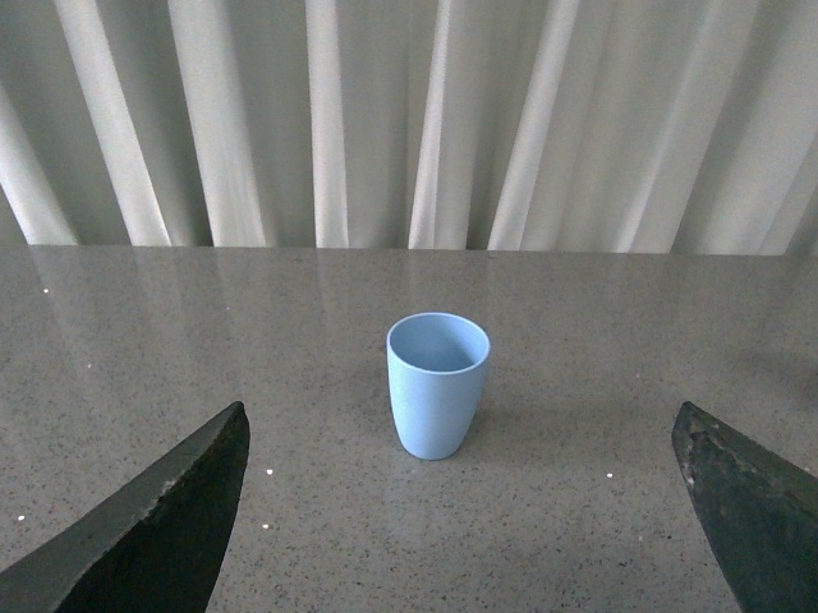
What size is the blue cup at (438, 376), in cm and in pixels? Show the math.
Real size ≈ 11.7 cm
Edges: (438, 313), (438, 459)
Apparent size = 459 − 313 = 146 px
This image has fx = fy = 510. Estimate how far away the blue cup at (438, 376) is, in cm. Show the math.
Distance = focal length × real size ÷ apparent size = 510 × 11.7 ÷ 146 = 40.9 cm
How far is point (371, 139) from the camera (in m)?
0.666
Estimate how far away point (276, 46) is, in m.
0.617
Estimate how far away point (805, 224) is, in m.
0.747
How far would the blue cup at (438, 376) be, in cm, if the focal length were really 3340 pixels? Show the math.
Distance = focal length × real size ÷ apparent size = 3340 × 11.7 ÷ 146 = 267.7 cm
